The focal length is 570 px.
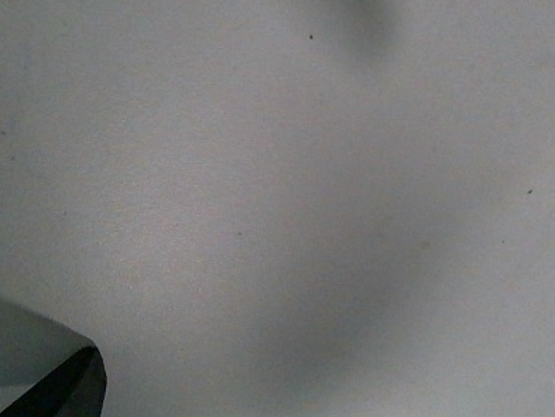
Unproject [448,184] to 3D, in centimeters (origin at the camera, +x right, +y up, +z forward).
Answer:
(4.1, 0.6, 13.5)

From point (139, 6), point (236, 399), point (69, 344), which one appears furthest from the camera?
point (236, 399)

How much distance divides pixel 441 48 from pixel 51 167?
0.076m

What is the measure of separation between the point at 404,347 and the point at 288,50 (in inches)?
3.97

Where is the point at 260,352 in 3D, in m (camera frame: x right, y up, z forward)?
(-0.004, -0.033, 0.126)

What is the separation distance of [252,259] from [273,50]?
0.133 ft

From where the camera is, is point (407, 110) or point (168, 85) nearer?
point (168, 85)

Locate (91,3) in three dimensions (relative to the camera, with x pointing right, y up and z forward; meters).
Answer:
(-0.024, 0.027, 0.074)

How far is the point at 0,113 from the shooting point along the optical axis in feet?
0.244

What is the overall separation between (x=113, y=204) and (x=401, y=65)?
6.0 cm

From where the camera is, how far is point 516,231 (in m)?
0.164

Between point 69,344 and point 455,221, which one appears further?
point 455,221

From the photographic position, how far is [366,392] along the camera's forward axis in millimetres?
163

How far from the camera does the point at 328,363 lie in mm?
144

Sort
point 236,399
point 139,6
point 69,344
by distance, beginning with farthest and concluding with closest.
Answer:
1. point 236,399
2. point 69,344
3. point 139,6

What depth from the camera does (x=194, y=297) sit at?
0.353 feet

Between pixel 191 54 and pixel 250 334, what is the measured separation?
63mm

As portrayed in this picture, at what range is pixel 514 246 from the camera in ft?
0.551

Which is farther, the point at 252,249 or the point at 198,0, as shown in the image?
the point at 252,249

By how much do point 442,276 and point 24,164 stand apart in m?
0.113

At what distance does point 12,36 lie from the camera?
0.071m

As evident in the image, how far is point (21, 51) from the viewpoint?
0.236 feet

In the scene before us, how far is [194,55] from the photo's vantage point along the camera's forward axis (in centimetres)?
8.5
